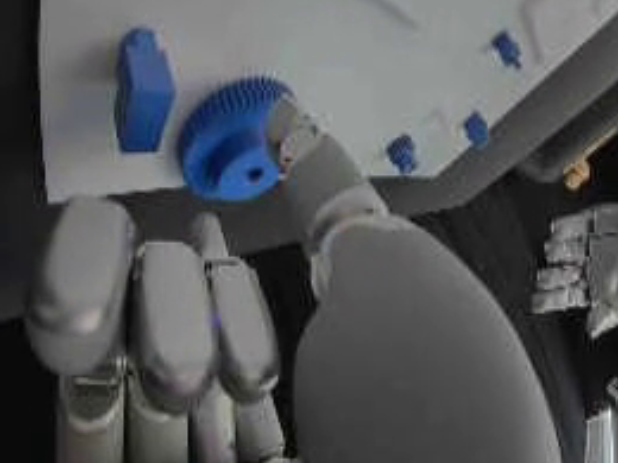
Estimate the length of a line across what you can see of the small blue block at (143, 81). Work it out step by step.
Physical size ≈ 3.2 cm
Edge pixels: (143, 29), (143, 153)
Size in the image = 153 − 29 = 124 px
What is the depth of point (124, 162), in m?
0.13
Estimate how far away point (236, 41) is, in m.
0.10
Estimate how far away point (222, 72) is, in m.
0.11
